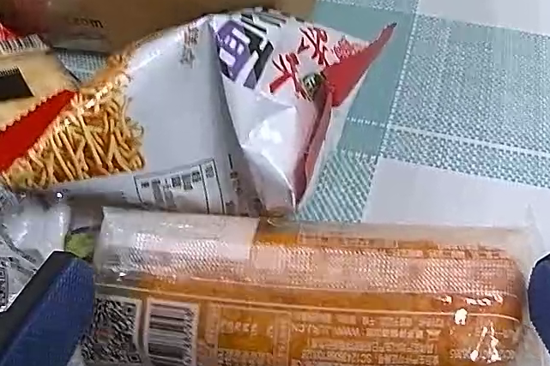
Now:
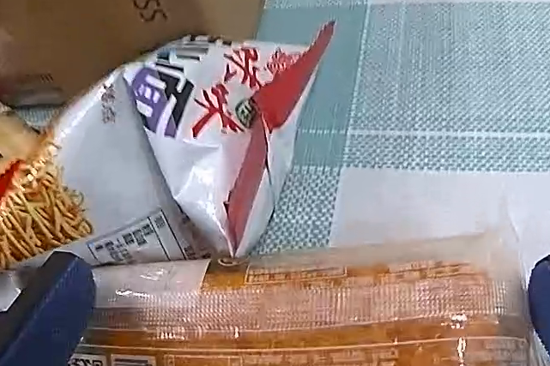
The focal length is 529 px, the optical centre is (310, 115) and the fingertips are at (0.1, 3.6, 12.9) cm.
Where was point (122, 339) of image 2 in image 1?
[164, 284]
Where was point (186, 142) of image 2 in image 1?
[263, 96]
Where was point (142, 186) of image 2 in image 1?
[202, 133]
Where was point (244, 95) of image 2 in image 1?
[312, 70]
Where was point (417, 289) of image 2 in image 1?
[462, 266]
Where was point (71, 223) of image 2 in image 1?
[124, 154]
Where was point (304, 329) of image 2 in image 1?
[352, 292]
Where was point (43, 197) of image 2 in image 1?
[102, 123]
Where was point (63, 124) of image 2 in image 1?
[138, 58]
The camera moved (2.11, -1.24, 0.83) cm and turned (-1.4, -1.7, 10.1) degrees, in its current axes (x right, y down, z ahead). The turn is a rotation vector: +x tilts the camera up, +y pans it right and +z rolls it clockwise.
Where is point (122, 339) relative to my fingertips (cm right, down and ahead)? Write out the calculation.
Same point in image 1: (164, 284)
Lens distortion: too large to triangulate
Depth by eye ≈ 11.5 cm
Right of the camera ≈ -4.6 cm
Down from the camera ≈ 5.5 cm
Offset = (right, down, depth) - fingertips = (-4.6, 5.5, 11.5) - (0.1, 3.6, 12.9) = (-4.7, 1.9, -1.4) cm
If I closed now, would that point be between the fingertips? maybe
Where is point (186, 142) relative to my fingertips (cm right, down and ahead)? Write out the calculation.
Same point in image 1: (263, 96)
Lens distortion: small
Corrected for the turn = (263, 96) rotated by (1.4, 1.7, -10.1) degrees = (275, 90)
Disparity in x = 275 - 186 = 89 px
Pixels from centre = 275 - 310 = -35 px
Depth = (focal length * move right - pixels from centre * move ahead) / disparity = (529 * 2.11 - (-35) * 0.83) / 89 = (1116.19 - (-29.05)) / 89 = 1145.24 / 89 = 12.9 cm
Right of the camera = (x - centre x) * depth / focal length = (186 - 310) * 12.9 / 529 = -3.0 cm
Down from the camera = (y - centre y) * depth / focal length = (142 - 115) * 12.9 / 529 = 0.7 cm
Offset = (right, down, depth) - fingertips = (-3.0, 0.7, 12.9) - (0.1, 3.6, 12.9) = (-3.1, -2.9, 0.0) cm
If I closed now, would that point be between the fingertips? no
